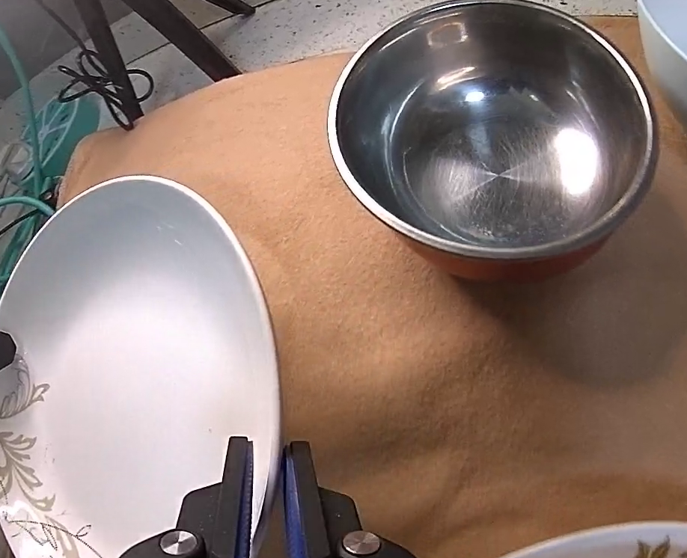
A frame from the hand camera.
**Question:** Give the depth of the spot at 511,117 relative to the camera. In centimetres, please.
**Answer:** Around 16.9 centimetres

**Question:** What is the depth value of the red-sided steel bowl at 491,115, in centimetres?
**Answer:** Around 17.3 centimetres

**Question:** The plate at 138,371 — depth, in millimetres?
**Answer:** Around 158 millimetres

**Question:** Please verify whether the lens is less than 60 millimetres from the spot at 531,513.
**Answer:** Nope

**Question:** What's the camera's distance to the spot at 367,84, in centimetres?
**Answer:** Around 16.2 centimetres

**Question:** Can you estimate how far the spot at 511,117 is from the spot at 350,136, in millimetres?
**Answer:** Around 69 millimetres

